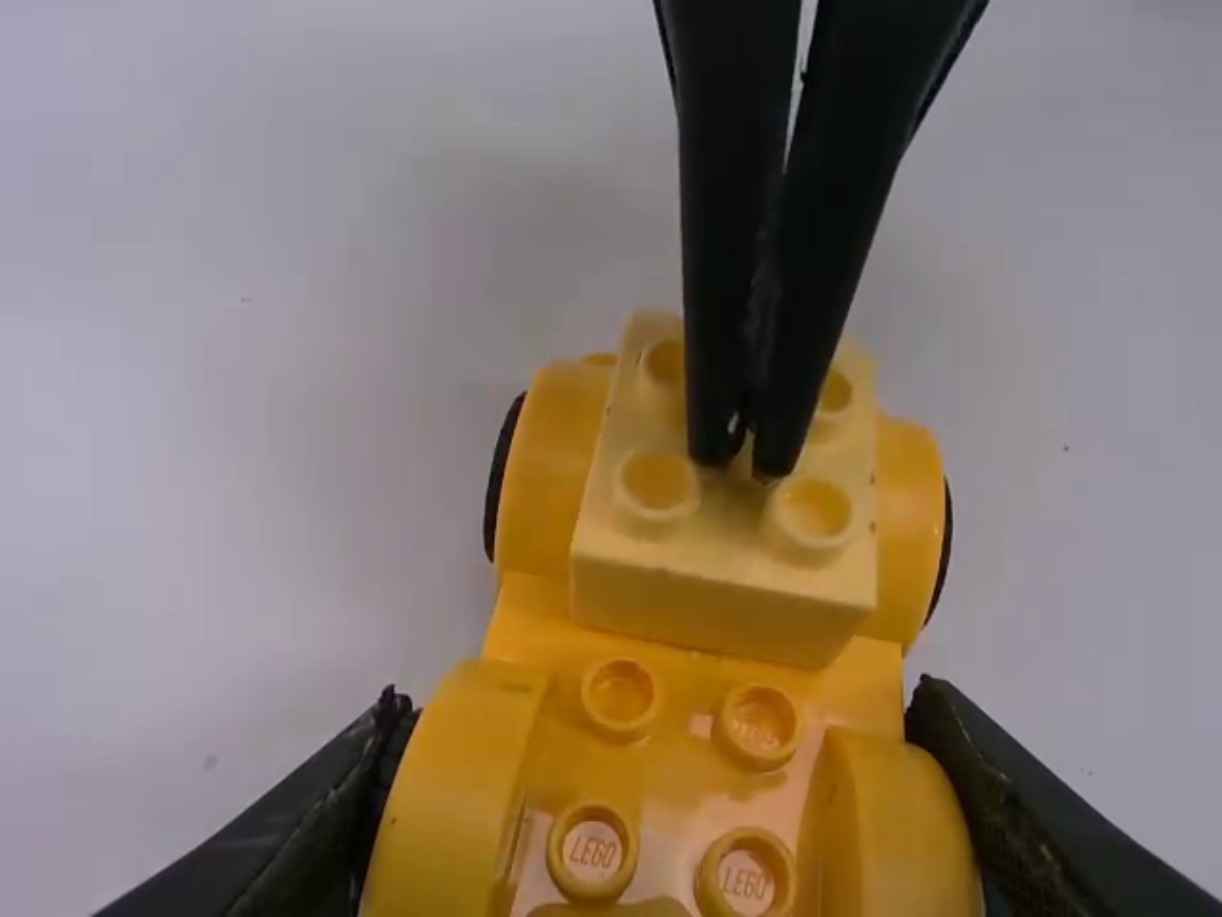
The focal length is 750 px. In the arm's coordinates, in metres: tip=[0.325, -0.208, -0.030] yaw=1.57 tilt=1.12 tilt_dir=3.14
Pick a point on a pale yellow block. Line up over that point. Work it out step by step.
Pale yellow block: pixel (724, 593)
Going straight down, the gripper lands at: (631, 736)
Gap right in the image ≈ 0.010 m
Gap up in the image ≈ 0.008 m
Image right, in the arm's axes = (cos(yaw), sin(yaw)) = (cos(1.57), sin(1.57)) = (0.001, 1.000)
Image up, in the arm's axes = (-sin(yaw), cos(yaw)) = (-1.000, 0.001)
Move = gap right · image right + gap up · image up = 0.010 · (0.001, 1.000) + 0.008 · (-1.000, 0.001) = (-0.008, 0.010) m
Goal = tip + move = (0.325, -0.208) + (-0.008, 0.010) = (0.317, -0.198) m
Length of the move = √((-0.008)² + 0.010²) = 0.013 m
Lined up to begin with (within 0.02 m)? 0.013 < 0.02, so yes
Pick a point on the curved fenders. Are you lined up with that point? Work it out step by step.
Curved fenders: pixel (461, 774)
Going straight down, the gripper lands at: (631, 736)
Gap right in the image ≈ -0.016 m
Gap up in the image ≈ -0.012 m
Image right, in the arm's axes = (cos(yaw), sin(yaw)) = (cos(1.57), sin(1.57)) = (0.001, 1.000)
Image up, in the arm's axes = (-sin(yaw), cos(yaw)) = (-1.000, 0.001)
Move = gap right · image right + gap up · image up = -0.016 · (0.001, 1.000) + (-0.012) · (-1.000, 0.001) = (0.012, -0.016) m
Goal = tip + move = (0.325, -0.208) + (0.012, -0.016) = (0.337, -0.224) m
Length of the move = √(0.012² + (-0.016)²) = 0.02000 m
Lined up (within 0.02 m)? 0.02000 ≥ 0.02, so no
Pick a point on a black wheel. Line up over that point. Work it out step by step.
Black wheel: pixel (495, 501)
Going straight down, the gripper lands at: (631, 736)
Gap right in the image ≈ -0.018 m
Gap up in the image ≈ 0.027 m
Image right, in the arm's axes = (cos(yaw), sin(yaw)) = (cos(1.57), sin(1.57)) = (0.001, 1.000)
Image up, in the arm's axes = (-sin(yaw), cos(yaw)) = (-1.000, 0.001)
Move = gap right · image right + gap up · image up = -0.018 · (0.001, 1.000) + 0.027 · (-1.000, 0.001) = (-0.027, -0.018) m
Goal = tip + move = (0.325, -0.208) + (-0.027, -0.018) = (0.298, -0.226) m
Length of the move = √((-0.027)² + (-0.018)²) = 0.032 m
Lined up to begin with (within 0.02 m)? 0.032 ≥ 0.02, so no
